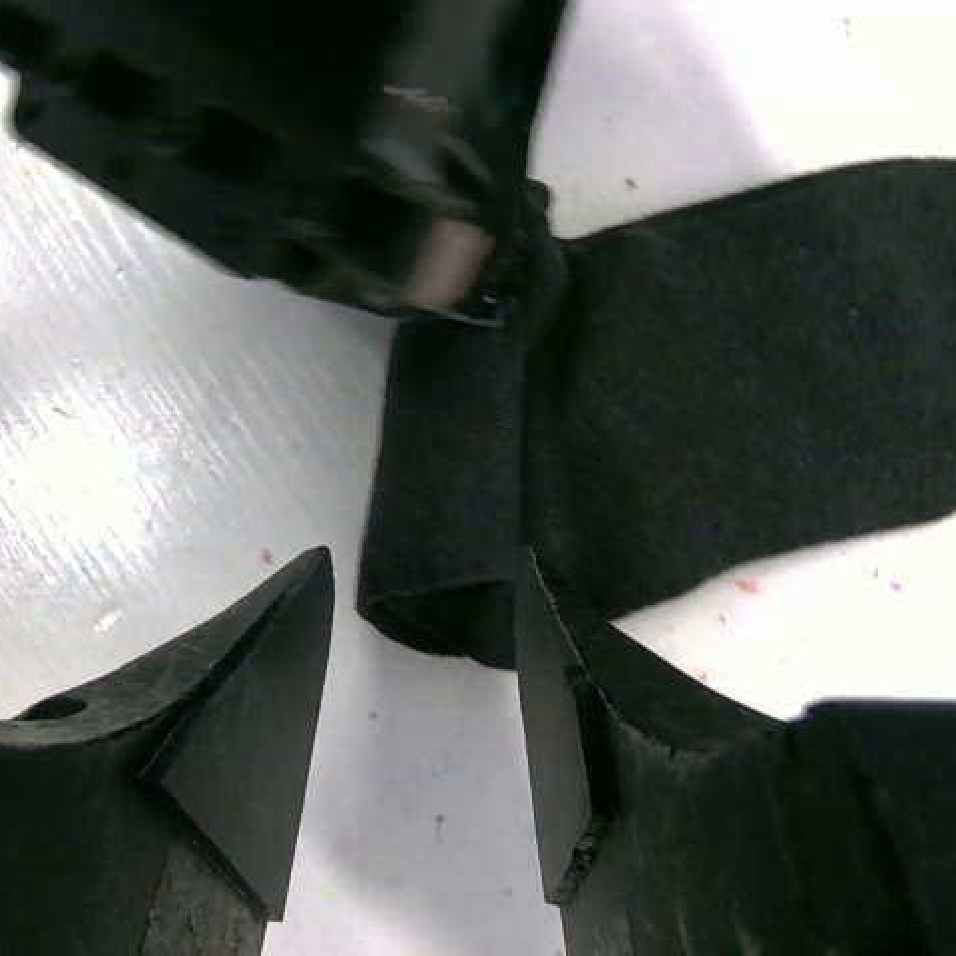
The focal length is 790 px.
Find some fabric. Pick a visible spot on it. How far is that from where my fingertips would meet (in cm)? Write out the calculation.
Where the fingertips would meet: pixel (420, 571), depth ≈ 14.9 cm
Fabric: pixel (823, 357), depth ≈ 19.3 cm
Ahead = object depth - fingertip depth = 19.3 - 14.9 = 4.4 cm
Right of the fingertips ≈ 9.8 cm
Down from the fingertips ≈ -4.7 cm
Straight-line distance = sqrt(ahead^2 + right^2 + down^2) = sqrt(4.4^2 + 9.8^2 + (-4.7)^2) = 11.7 cm
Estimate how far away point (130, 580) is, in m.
0.175
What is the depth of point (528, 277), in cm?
17.6
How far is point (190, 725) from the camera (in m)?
0.072
